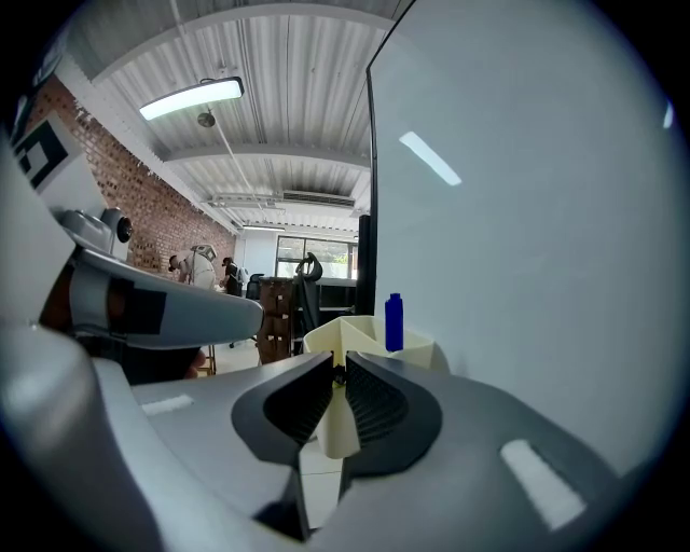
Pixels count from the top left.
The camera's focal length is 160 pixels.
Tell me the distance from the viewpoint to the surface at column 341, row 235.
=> approximately 433.8 cm
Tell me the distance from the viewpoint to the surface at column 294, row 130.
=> approximately 161.3 cm
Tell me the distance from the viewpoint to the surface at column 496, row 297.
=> approximately 9.0 cm
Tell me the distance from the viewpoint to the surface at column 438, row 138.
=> approximately 13.5 cm
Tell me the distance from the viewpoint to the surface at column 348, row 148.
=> approximately 193.6 cm
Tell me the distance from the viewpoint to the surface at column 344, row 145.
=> approximately 187.2 cm
